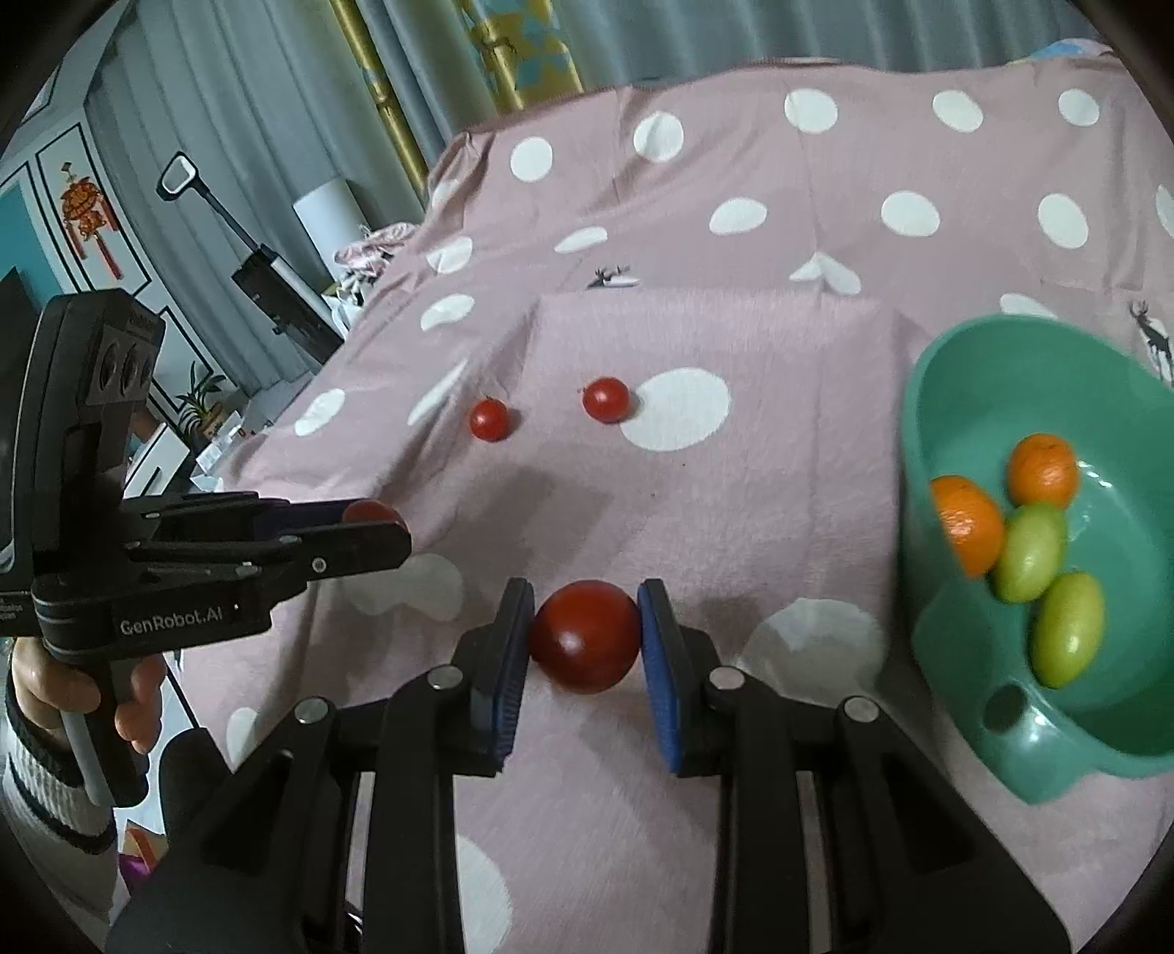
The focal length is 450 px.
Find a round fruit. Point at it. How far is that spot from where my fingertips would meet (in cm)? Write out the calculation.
Where the fingertips would meet: at (594, 603), depth ≈ 12.9 cm
Round fruit: at (585, 634), depth ≈ 10.1 cm
Ahead = object depth − fingertip depth = 10.1 − 12.9 = -2.8 cm
Right of the fingertips ≈ -0.2 cm
Down from the fingertips ≈ 0.0 cm
Distance = √(ahead² + right² + down²) = √((-2.8)² + (-0.2)² + 0.0²) = 2.8 cm
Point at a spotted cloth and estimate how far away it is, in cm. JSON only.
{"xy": [756, 243], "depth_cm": 38.0}
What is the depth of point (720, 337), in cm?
28.5
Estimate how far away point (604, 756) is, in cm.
13.4
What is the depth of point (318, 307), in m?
1.189
